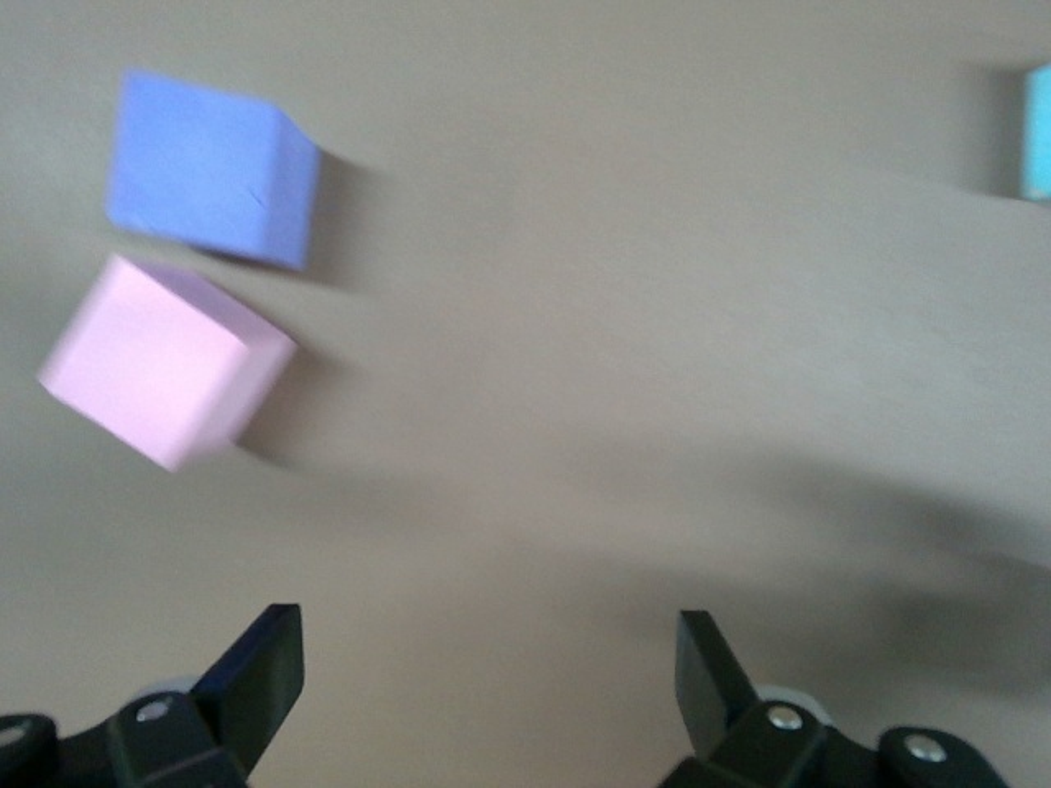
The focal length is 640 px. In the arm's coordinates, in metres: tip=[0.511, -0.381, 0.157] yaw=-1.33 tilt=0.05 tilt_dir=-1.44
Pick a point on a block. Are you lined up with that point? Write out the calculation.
Block: at (161, 357)
Where the gripper would land: (494, 493)
Error right in the picture ~ -0.129 m
Error up in the picture ~ 0.074 m
Picture right, in the arm's axes = (cos(yaw), sin(yaw)) = (cos(-1.33), sin(-1.33)) = (0.238, -0.971)
Picture up, in the arm's axes = (-sin(yaw), cos(yaw)) = (0.971, 0.238)
Move = error right * picture right + error up * picture up = -0.129 * (0.238, -0.971) + 0.074 * (0.971, 0.238) = (0.041, 0.143) m
Target = tip + move = (0.511, -0.381) + (0.041, 0.143) = (0.552, -0.238) m
Distance to move = sqrt(0.041**2 + 0.143**2) = 0.149 m
Lined up (within 0.02 m)? 0.149 >= 0.02, so no
